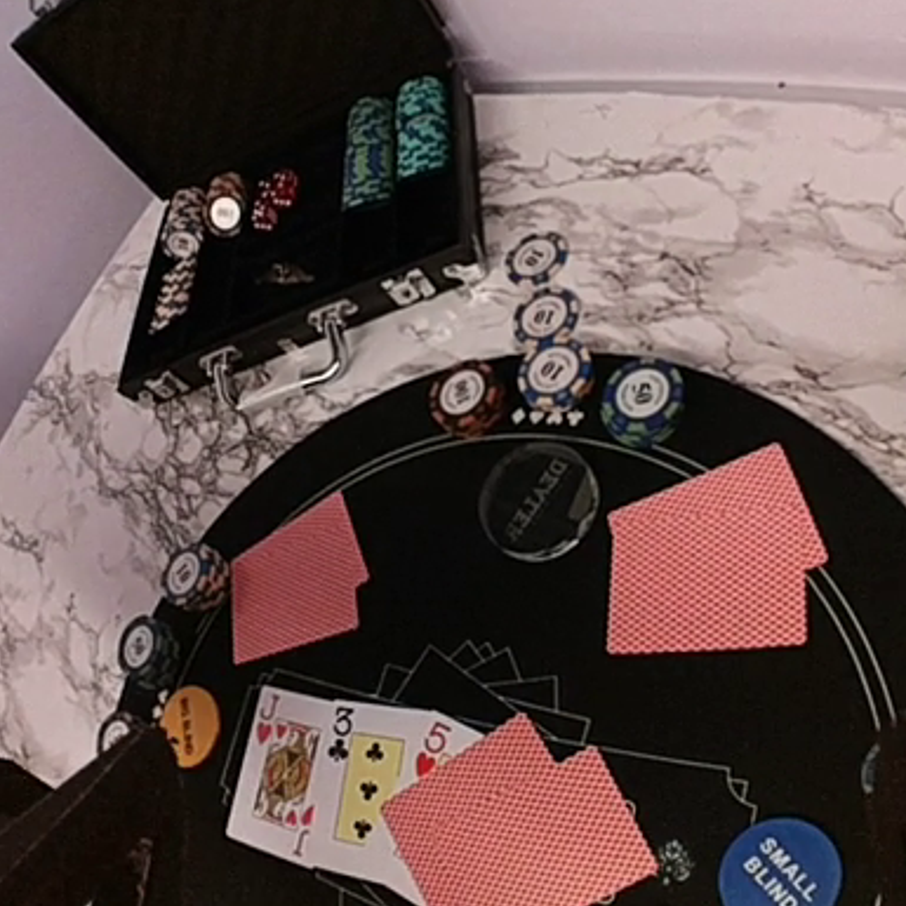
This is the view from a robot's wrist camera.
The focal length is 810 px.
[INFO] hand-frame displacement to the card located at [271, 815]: Left 0.129 m, down 0.279 m, forward 0.165 m
